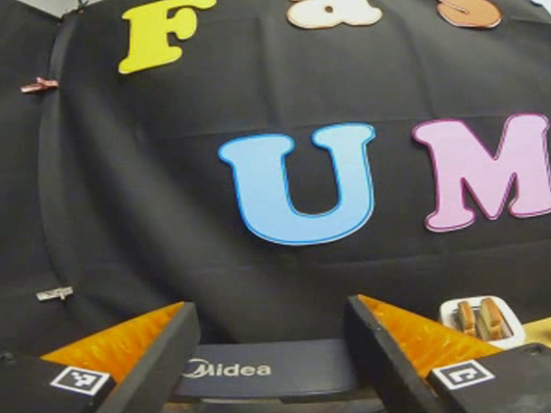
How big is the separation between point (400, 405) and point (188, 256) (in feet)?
2.271

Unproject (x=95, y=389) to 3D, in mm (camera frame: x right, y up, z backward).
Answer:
(-48, -58, -67)

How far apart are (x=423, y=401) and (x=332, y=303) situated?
66.7 centimetres

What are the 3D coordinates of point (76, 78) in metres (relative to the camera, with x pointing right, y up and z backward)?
(-0.581, 0.416, -0.766)

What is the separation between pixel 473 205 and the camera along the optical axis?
63.2 centimetres

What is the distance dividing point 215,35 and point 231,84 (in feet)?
0.581

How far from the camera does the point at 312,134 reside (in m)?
0.699

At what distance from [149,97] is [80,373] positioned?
797mm

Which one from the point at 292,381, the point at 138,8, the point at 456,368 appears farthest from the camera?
the point at 138,8

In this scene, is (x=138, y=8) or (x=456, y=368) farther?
(x=138, y=8)

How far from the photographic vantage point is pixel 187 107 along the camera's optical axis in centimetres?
72.6

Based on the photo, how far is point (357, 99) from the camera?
682mm

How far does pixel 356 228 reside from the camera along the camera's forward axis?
2.257 feet

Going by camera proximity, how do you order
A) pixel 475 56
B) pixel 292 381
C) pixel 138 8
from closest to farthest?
pixel 292 381
pixel 475 56
pixel 138 8

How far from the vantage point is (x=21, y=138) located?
695 millimetres

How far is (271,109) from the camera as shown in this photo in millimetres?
709

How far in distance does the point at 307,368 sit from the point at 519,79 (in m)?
0.832

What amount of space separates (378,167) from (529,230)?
409 mm

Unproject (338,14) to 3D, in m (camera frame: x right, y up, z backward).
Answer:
(0.164, 0.541, -0.682)

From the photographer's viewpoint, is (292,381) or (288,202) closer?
(292,381)

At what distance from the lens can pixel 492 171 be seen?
61.3 cm

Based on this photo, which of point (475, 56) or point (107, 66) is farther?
point (107, 66)

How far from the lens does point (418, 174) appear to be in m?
0.661
